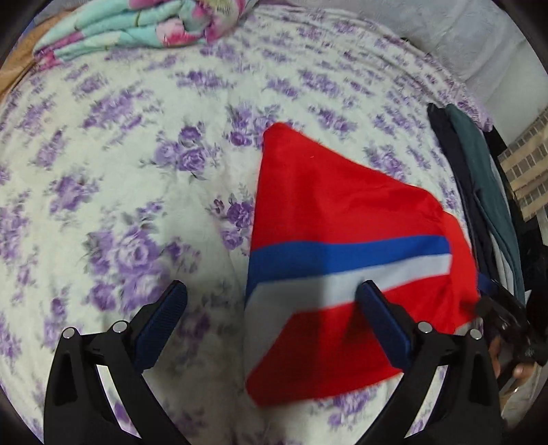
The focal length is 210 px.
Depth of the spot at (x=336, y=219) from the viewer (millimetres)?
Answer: roughly 131 mm
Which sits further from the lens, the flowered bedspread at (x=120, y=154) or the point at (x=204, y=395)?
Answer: the flowered bedspread at (x=120, y=154)
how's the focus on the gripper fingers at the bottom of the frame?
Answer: soft, a bit blurry
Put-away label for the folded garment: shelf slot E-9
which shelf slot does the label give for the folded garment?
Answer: slot E-9
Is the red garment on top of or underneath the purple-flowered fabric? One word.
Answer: on
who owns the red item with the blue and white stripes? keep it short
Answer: can't tell from a photo
